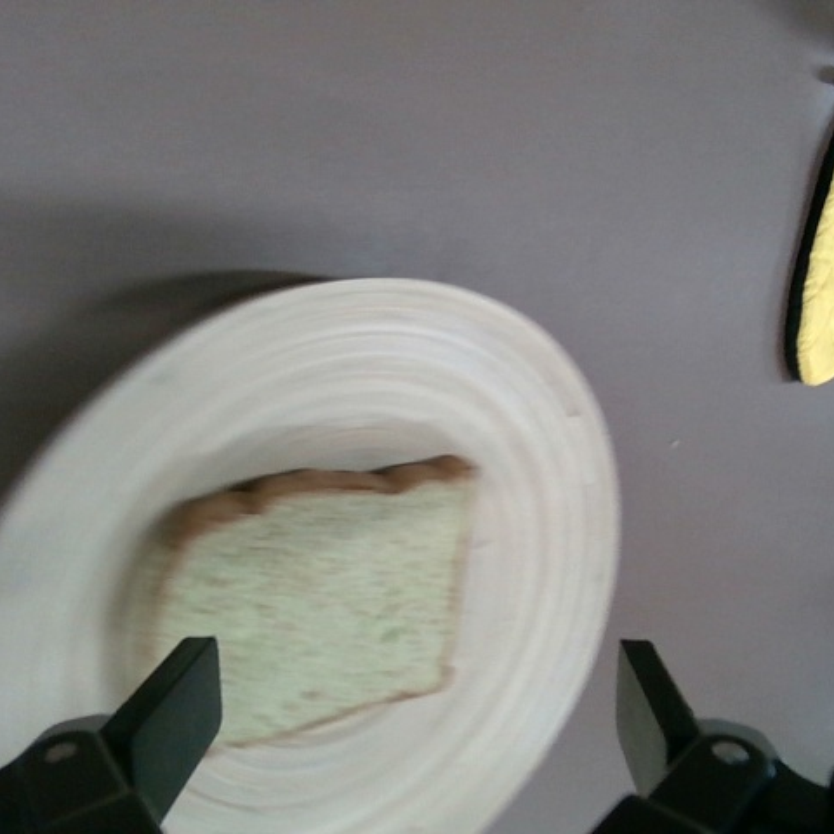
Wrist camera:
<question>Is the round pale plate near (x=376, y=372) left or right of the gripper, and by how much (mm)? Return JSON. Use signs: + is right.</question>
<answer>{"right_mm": -24}</answer>
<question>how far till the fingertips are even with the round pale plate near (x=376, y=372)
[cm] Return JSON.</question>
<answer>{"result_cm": 11.8}</answer>
